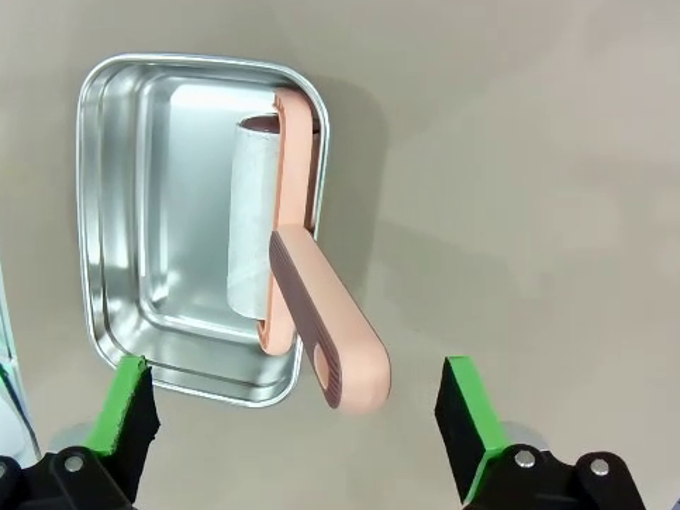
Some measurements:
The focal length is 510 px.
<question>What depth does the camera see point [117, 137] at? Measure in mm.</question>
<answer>It's about 267 mm away.</answer>
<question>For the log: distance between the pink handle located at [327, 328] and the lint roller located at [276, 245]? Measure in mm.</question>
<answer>Around 75 mm.</answer>
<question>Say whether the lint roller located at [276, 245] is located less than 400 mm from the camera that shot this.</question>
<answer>Yes.</answer>
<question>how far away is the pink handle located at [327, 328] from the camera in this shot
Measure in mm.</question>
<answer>I'd estimate 155 mm.</answer>
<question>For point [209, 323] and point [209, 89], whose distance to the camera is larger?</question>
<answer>Point [209, 323].</answer>
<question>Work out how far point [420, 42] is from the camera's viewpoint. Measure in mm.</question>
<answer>Estimated at 253 mm.</answer>
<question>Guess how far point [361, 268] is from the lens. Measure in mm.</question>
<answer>It's about 302 mm away.</answer>
